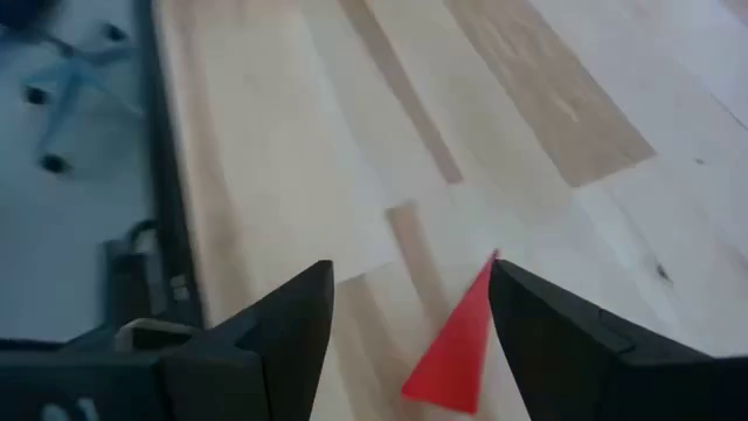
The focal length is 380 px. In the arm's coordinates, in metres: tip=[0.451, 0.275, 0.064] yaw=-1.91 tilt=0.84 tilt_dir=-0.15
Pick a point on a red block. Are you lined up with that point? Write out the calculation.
Red block: at (442, 384)
Spot straight below the gripper: (433, 320)
Error right in the picture ≈ 0.002 m
Error up in the picture ≈ -0.026 m
Picture right, in the arm's axes = (cos(yaw), sin(yaw)) = (cos(-1.91), sin(-1.91)) = (-0.333, -0.943)
Picture up, in the arm's axes = (-sin(yaw), cos(yaw)) = (0.943, -0.333)
Move = error right × picture right + error up × picture up = 0.002 × (-0.333, -0.943) + (-0.026) × (0.943, -0.333) = (-0.025, 0.007) m
Goal = tip + move = (0.451, 0.275) + (-0.025, 0.007) = (0.426, 0.282) m
Length of the move = √((-0.025)² + 0.007²) = 0.026 m
Lined up (within 0.02 m)? 0.026 ≥ 0.02, so no
